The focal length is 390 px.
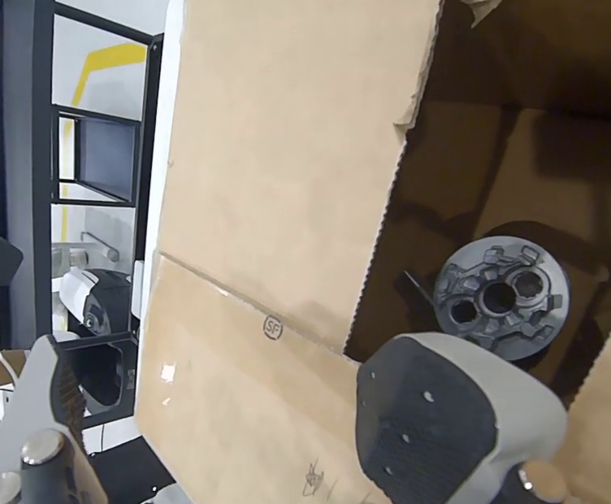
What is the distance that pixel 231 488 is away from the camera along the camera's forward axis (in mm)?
170

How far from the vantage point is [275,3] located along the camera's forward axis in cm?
14.4

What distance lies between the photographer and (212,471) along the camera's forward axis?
17.8 cm

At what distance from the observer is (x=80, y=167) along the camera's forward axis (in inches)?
67.14

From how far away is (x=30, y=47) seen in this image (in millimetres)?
505

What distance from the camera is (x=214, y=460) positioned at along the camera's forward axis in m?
0.176

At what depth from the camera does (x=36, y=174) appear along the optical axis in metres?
0.513

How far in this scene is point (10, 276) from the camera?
30.7 centimetres

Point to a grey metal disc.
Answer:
(499, 295)
